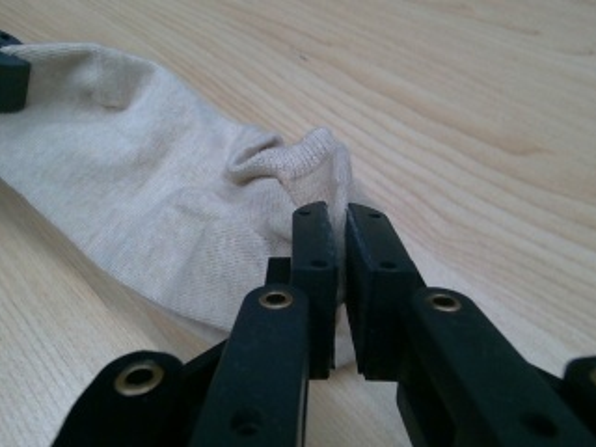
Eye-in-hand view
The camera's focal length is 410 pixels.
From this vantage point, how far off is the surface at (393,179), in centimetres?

Around 17.9 cm

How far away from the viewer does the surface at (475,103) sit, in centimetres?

Around 20.7 cm

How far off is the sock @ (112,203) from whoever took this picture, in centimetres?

Around 14.9 cm

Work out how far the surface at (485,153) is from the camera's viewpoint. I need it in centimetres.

Around 18.6 cm

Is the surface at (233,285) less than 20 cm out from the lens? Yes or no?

Yes

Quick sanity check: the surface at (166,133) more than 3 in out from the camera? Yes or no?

Yes

